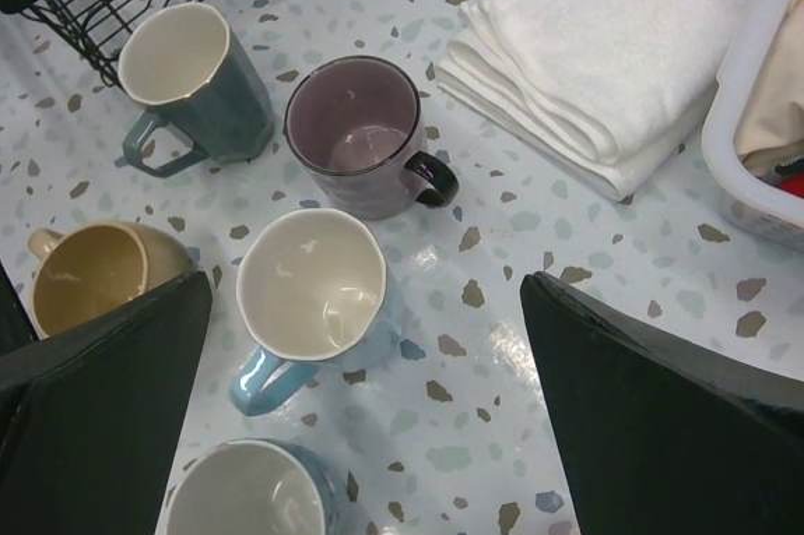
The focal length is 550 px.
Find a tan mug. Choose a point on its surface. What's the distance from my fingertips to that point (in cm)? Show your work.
Where the fingertips would meet: at (362, 285), depth ≈ 14.9 cm
Tan mug: at (97, 267), depth ≈ 38.3 cm
Ahead = object depth - fingertip depth = 38.3 - 14.9 = 23.4 cm
Right of the fingertips ≈ -18.8 cm
Down from the fingertips ≈ 1.6 cm
Distance = √(ahead² + right² + down²) = √(23.4² + (-18.8)² + 1.6²) = 30.1 cm
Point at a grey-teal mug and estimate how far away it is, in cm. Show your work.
Pixel: (183, 64)
Edge pixels: (172, 7), (203, 159)
Apparent size = √((203 - 172)² + (159 - 7)²) = 155 px
Real size ≈ 11.0 cm
Depth = focal length × real size / apparent size = 550 × 11.0 / 155 = 39.0 cm
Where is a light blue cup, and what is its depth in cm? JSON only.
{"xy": [320, 301], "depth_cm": 37.1}
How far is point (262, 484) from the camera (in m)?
0.328
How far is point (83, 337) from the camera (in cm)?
9.7
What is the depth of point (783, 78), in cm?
28.1
